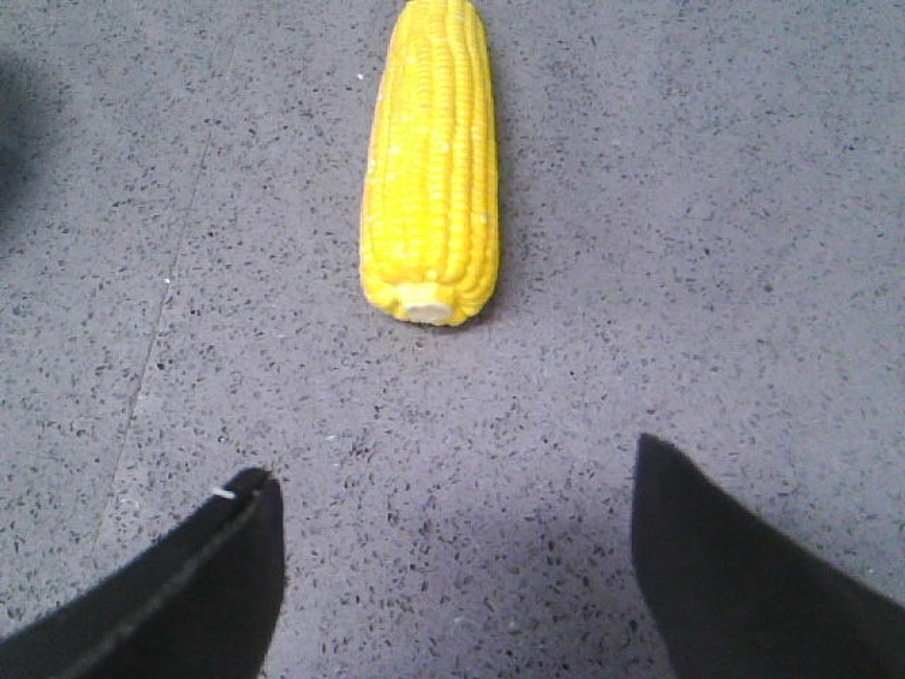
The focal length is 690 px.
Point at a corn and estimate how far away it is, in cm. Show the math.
Position in the image: (429, 205)
Edges: (368, 162), (495, 162)
Apparent span = 495 - 368 = 127 px
True span ≈ 4.8 cm
Depth = focal length * true span / apparent span = 690 * 4.8 / 127 = 26.1 cm
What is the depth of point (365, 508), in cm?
23.7
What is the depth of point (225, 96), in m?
0.332
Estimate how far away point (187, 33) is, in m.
0.353
